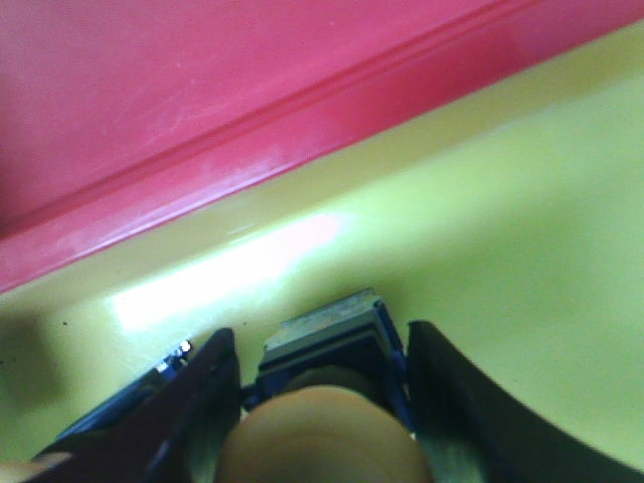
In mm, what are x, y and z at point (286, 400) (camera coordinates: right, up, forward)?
(-6, -30, 87)

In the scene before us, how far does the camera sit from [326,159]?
0.148m

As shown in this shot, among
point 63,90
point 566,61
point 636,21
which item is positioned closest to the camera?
point 636,21

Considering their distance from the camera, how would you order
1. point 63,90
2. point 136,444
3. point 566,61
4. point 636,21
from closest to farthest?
1. point 136,444
2. point 636,21
3. point 566,61
4. point 63,90

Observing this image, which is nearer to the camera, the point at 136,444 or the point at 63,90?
the point at 136,444

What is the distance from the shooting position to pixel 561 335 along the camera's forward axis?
6.14 inches

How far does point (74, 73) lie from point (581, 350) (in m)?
0.187

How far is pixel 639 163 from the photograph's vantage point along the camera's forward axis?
0.149m

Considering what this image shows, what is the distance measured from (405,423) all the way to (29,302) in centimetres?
13.2

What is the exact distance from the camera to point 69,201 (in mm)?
167

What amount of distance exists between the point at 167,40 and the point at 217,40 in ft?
0.055

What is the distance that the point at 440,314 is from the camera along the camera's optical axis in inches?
6.29

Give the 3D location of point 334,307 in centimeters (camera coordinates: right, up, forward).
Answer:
(0.5, -2.4, 15.4)

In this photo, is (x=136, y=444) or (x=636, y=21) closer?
(x=136, y=444)

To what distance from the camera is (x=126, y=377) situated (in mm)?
174

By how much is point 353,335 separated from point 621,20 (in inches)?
3.91

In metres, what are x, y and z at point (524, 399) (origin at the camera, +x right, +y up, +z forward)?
(0.066, -0.054, 0.159)

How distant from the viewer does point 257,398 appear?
0.396 ft

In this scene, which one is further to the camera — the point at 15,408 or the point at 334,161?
the point at 15,408

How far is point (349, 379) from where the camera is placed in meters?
0.103

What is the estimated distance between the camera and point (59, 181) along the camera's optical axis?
17.0 cm

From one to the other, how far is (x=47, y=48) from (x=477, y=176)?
14.7 cm

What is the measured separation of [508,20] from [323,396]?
3.91 inches
